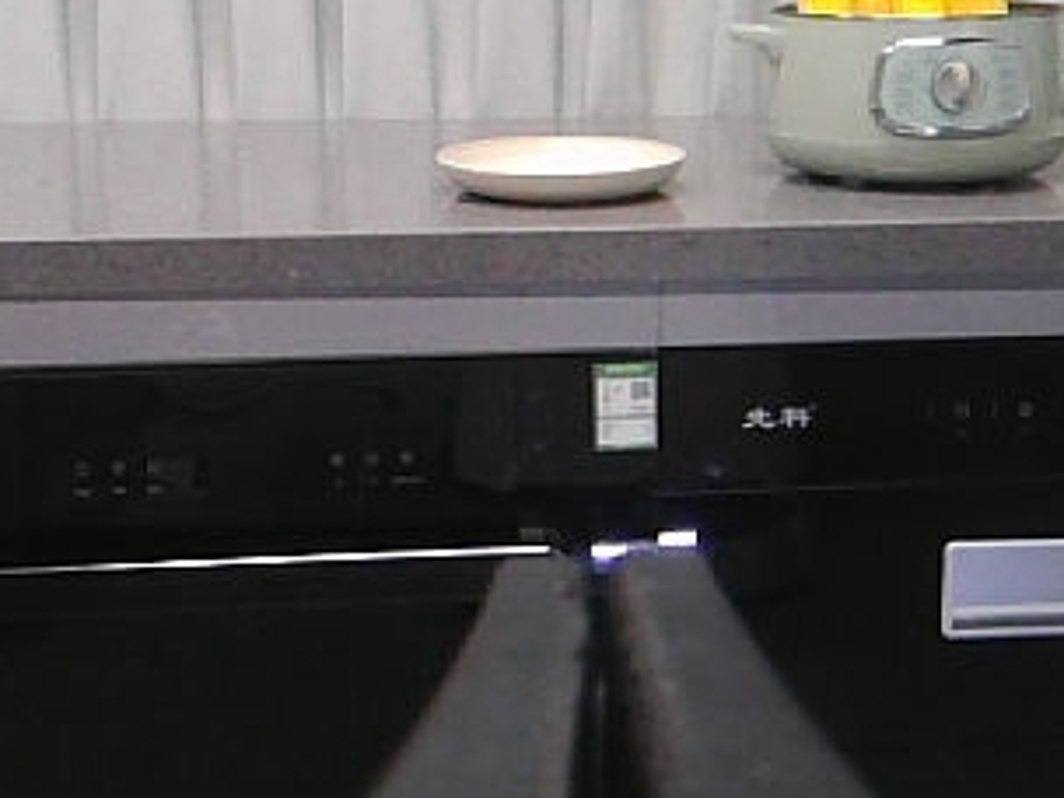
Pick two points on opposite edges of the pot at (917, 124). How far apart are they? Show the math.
Real size ≈ 12.1 cm
Edges: (916, 20), (919, 181)
Size in pixels = √((919 - 916)² + (181 - 20)²) = 161 px
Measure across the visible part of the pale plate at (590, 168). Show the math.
Real size ≈ 18.0 cm
Edges: (439, 168), (677, 168)
Size in pixels = 677 - 439 = 238 px
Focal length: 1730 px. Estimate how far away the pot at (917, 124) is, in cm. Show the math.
Depth = focal length × real size / size in pixels = 1730 × 12.1 / 161 = 130.0 cm
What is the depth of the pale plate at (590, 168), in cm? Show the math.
Depth = focal length × real size / size in pixels = 1730 × 18.0 / 238 = 130.8 cm
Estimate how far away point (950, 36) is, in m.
1.287
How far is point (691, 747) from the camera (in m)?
0.089
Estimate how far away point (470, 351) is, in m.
1.216
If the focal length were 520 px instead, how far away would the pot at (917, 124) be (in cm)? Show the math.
Depth = focal length × real size / size in pixels = 520 × 12.1 / 161 = 39.1 cm
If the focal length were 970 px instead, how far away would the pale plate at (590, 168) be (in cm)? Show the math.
Depth = focal length × real size / size in pixels = 970 × 18.0 / 238 = 73.4 cm
